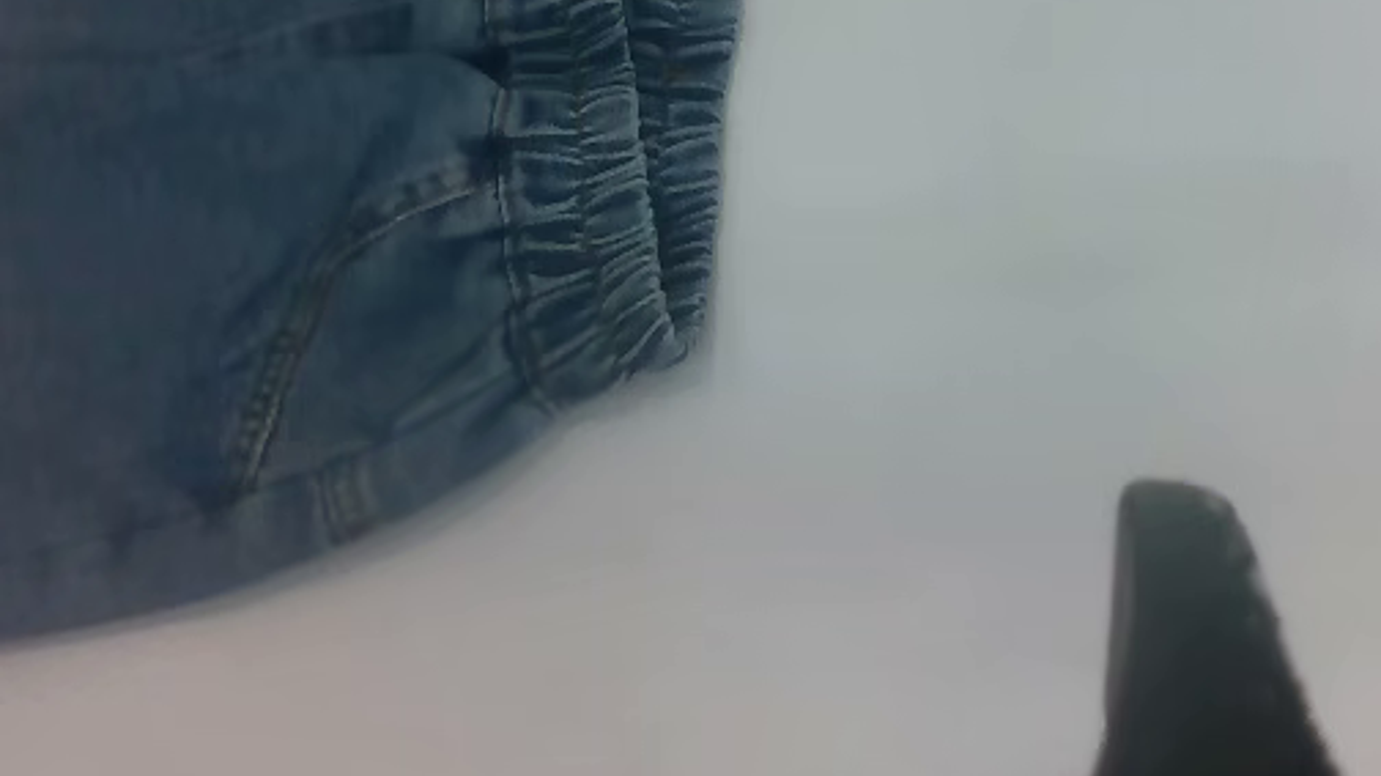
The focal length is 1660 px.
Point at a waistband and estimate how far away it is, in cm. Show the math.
Position in the image: (617, 105)
Opposite edges: (507, 58), (727, 84)
Apparent size = √((727 − 507)² + (84 − 58)²) = 222 px
Physical size ≈ 6.6 cm
Distance from the camera = focal length × physical size / apparent size = 1660 × 6.6 / 222 = 49.4 cm
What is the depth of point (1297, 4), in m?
0.502
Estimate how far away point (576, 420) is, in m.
0.454
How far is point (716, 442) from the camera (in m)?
0.448
